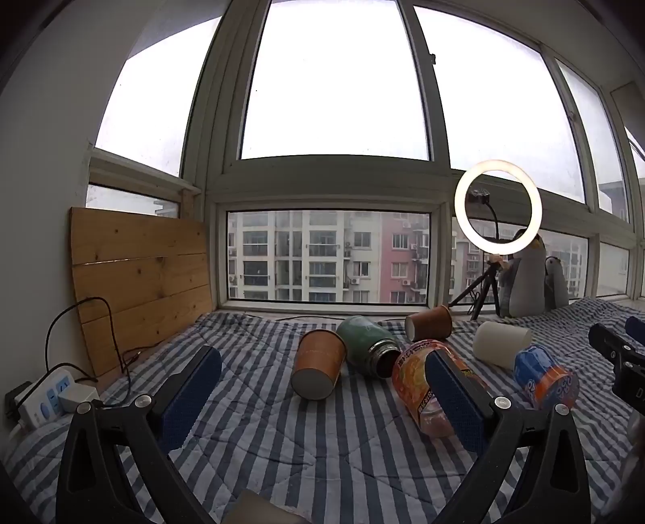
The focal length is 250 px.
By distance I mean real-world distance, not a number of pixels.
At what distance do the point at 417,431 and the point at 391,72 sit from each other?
0.964 m

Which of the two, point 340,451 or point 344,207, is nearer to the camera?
point 340,451

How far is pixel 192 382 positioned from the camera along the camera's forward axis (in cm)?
7.6

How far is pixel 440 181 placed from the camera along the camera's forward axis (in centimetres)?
63.3

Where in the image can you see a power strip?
[48,396]

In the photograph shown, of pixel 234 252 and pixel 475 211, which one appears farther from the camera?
pixel 234 252

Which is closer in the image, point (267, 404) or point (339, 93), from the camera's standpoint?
point (267, 404)

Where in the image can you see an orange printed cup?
(423,387)

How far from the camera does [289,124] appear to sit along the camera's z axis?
2.192 feet

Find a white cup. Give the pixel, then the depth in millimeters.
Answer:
[501,342], 320 millimeters

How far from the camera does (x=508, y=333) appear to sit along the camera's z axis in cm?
31.8

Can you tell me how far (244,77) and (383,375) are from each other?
95.5cm

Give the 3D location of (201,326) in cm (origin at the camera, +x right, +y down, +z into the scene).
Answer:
(-28.5, 12.0, 52.1)

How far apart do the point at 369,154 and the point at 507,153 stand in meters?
0.545

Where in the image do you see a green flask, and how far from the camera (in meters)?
(369, 349), 0.335 meters

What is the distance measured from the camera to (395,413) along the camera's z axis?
254 millimetres

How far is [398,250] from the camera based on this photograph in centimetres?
73.2

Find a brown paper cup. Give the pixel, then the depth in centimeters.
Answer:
[318, 365], 28.3 centimeters

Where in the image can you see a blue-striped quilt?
(258, 435)

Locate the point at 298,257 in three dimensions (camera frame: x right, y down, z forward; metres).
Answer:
(-0.078, -0.053, 0.756)

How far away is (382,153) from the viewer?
0.665m

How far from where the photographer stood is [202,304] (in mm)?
643

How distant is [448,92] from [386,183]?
48.0cm
